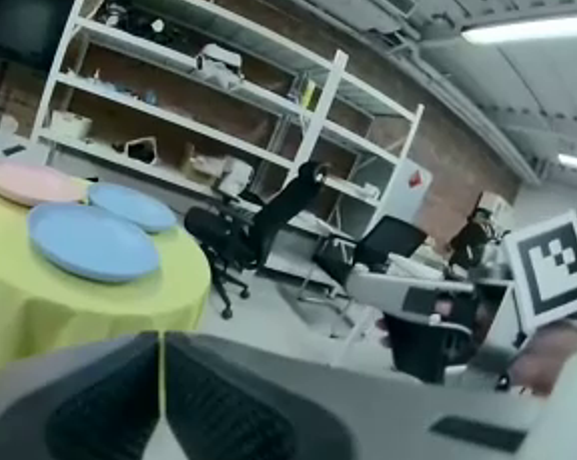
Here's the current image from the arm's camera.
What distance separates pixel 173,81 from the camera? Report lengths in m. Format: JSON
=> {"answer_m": 2.35}
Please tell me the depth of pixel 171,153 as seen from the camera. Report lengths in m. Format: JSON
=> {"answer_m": 2.57}
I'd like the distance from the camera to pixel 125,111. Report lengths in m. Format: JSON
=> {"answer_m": 2.25}
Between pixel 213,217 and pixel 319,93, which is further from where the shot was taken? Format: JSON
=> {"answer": "pixel 319,93"}
